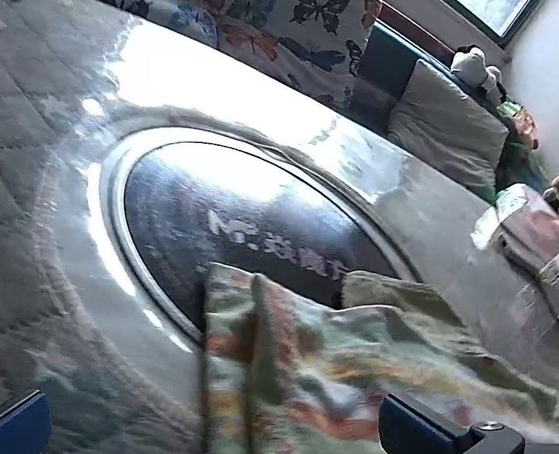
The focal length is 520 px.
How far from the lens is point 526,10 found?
280.5 cm

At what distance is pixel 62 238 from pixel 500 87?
255.2cm

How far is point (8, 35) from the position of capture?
355 mm

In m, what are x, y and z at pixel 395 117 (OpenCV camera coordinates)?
(0.502, -0.472, 2.131)

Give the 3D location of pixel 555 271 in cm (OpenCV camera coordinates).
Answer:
(37.2, 5.1, 61.3)

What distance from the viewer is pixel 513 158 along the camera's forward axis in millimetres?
2348

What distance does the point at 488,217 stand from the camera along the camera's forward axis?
71.9cm

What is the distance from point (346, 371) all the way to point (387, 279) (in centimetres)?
12.1

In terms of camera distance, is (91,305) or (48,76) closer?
(91,305)

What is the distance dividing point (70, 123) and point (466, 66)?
231.2 centimetres

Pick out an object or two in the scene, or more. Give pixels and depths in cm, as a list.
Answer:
- crumpled pale-green floral garment (302, 373): 22.9 cm

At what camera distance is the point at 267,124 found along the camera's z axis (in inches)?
19.27

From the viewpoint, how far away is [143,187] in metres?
0.302

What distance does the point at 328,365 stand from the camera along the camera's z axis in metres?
0.250

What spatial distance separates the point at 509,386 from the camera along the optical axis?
0.337m

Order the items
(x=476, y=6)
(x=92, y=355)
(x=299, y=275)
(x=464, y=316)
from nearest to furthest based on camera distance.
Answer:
(x=92, y=355) → (x=299, y=275) → (x=464, y=316) → (x=476, y=6)

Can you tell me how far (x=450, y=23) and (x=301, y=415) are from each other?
3.006 m

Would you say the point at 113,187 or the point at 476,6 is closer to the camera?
the point at 113,187
